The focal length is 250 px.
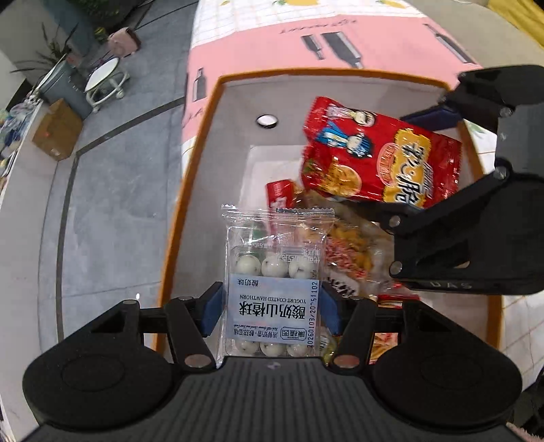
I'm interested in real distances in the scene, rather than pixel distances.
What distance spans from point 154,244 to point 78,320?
1.587 ft

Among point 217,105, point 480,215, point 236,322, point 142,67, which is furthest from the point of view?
point 142,67

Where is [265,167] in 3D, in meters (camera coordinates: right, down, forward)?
(-0.009, -0.071, 0.290)

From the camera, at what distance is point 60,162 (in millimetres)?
1057

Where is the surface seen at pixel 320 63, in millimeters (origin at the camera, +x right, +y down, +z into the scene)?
(78, -272, 350)

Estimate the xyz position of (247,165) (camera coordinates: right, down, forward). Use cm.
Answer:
(-3.1, -7.3, 29.3)

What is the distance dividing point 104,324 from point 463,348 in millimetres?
119

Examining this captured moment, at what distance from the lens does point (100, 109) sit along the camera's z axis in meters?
1.122

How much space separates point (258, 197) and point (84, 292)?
2.910ft

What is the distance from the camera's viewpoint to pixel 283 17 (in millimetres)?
430

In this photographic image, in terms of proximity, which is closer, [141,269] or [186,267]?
[186,267]

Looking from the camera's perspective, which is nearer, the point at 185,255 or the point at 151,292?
the point at 185,255

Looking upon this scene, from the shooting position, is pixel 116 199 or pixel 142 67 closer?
pixel 116 199

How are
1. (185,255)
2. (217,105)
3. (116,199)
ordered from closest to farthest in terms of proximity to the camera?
(185,255) → (217,105) → (116,199)

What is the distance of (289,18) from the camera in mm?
423

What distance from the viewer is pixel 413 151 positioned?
0.136m

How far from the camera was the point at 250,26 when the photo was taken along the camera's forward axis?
43.4 cm

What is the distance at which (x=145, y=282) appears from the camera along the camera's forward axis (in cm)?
71.3

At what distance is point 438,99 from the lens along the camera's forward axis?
177 mm

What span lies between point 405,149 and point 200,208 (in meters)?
0.151

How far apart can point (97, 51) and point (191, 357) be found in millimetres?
2925

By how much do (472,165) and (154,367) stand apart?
0.703 ft

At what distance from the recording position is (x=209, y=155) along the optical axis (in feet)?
0.648
